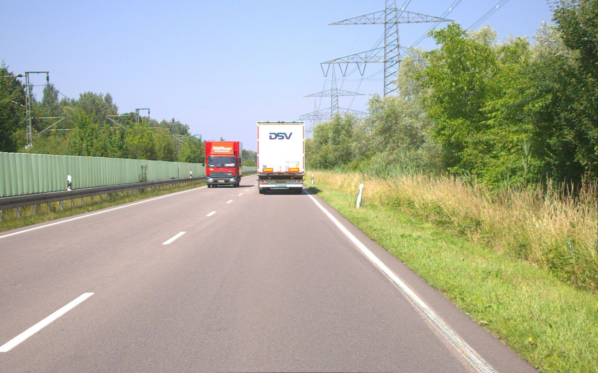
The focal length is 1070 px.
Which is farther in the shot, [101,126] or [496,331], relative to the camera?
[101,126]

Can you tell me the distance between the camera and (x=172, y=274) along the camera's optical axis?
1508 cm

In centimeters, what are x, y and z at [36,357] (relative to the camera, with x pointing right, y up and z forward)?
(-209, -140, 857)

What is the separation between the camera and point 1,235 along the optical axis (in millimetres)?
24137

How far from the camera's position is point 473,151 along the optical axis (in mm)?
37614

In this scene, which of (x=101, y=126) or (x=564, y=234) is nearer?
(x=564, y=234)

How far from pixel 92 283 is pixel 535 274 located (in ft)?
20.2

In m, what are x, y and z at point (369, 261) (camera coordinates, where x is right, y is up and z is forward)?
(1.18, -1.27, 17.38)

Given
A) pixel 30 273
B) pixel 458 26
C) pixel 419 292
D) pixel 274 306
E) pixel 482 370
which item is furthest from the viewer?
pixel 458 26

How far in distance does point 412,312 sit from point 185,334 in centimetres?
263

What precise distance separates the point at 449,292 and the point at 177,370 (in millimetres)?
5685

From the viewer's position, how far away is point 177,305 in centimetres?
1168

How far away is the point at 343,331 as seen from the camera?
9870 millimetres

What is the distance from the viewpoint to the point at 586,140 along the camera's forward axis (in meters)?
24.0

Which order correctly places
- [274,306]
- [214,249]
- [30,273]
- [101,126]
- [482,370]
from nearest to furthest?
[482,370] < [274,306] < [30,273] < [214,249] < [101,126]

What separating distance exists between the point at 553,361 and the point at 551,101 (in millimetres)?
17689

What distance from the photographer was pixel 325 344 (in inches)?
364

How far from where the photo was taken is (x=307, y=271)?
51.0 ft

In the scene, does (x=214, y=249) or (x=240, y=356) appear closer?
(x=240, y=356)

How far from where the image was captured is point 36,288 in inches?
522

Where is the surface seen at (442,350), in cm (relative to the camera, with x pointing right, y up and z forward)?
(123, -140, 898)

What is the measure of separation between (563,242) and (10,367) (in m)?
9.67

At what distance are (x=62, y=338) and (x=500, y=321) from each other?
13.4 feet
